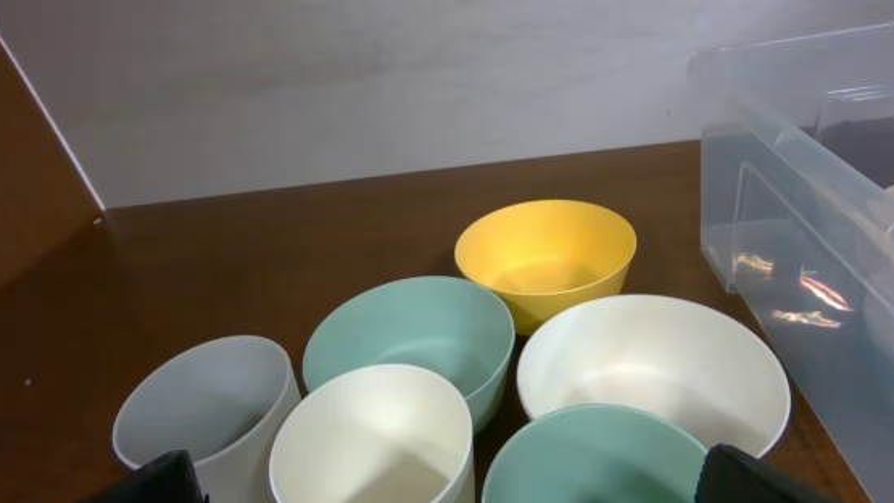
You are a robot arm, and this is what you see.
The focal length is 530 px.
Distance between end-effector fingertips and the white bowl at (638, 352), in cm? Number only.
22.6

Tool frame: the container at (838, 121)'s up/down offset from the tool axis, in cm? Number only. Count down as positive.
-2.1

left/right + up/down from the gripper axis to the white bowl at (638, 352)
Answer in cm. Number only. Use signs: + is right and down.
10.4, 8.9

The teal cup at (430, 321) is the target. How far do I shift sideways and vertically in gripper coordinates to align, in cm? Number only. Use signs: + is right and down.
-1.7, 9.7

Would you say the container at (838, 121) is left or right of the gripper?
right

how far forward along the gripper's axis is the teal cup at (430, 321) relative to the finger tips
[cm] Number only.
23.1

